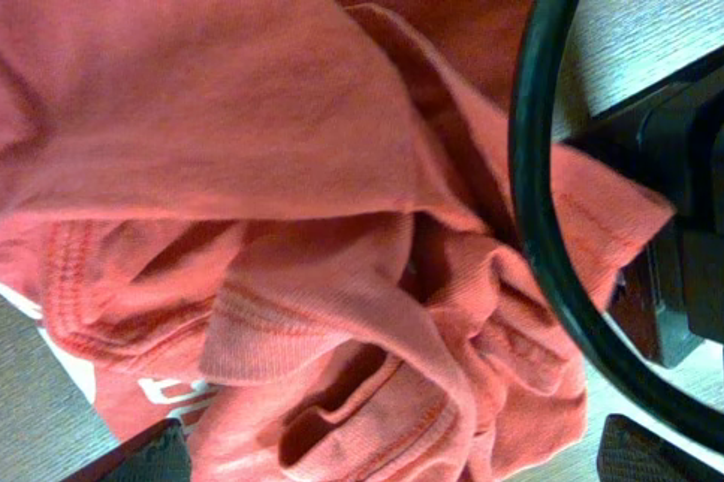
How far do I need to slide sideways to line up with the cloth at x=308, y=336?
Looks like 0.025m to the left.
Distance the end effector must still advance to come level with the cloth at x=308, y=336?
About 0.049m, forward only.
